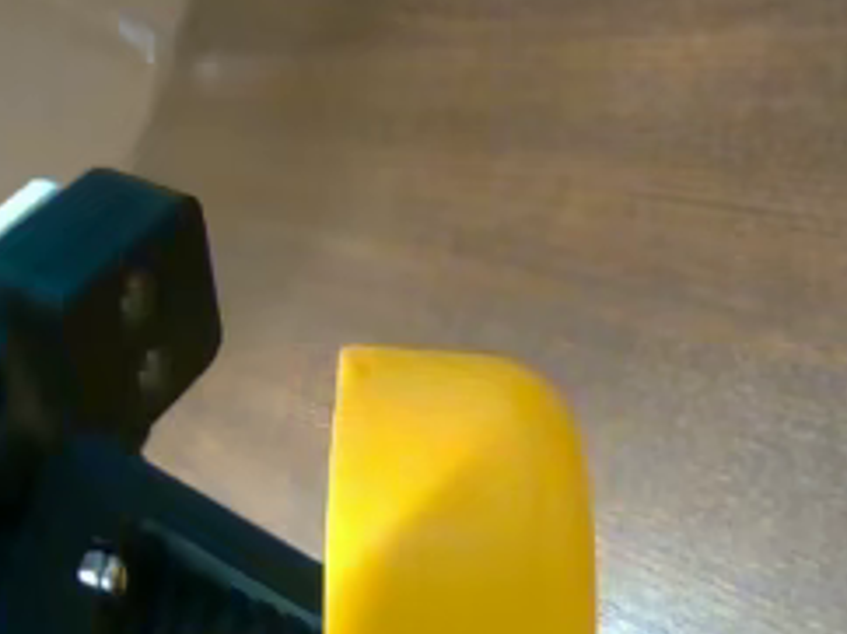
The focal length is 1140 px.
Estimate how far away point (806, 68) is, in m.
0.324
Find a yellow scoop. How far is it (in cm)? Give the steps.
Position in the image: (456, 600)
Endpoints: (327, 611), (593, 611)
Apparent size = 593 - 327 = 266 px
Actual size ≈ 2.9 cm
Distance = focal length * actual size / apparent size = 1140 * 2.9 / 266 = 12.4 cm
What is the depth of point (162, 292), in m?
0.219
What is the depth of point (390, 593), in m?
0.119
